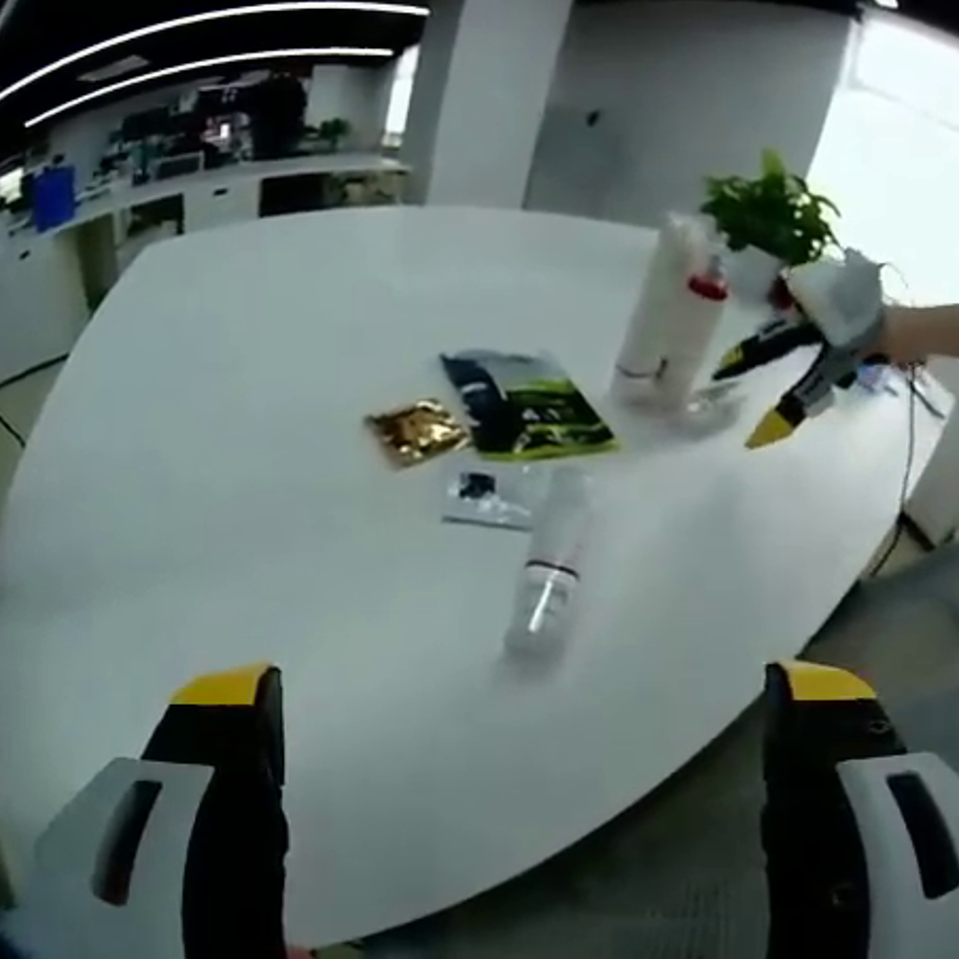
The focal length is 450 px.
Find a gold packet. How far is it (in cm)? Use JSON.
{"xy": [421, 429], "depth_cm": 33.0}
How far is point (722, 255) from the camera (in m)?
0.33
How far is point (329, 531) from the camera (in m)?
0.25
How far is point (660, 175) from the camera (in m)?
2.27
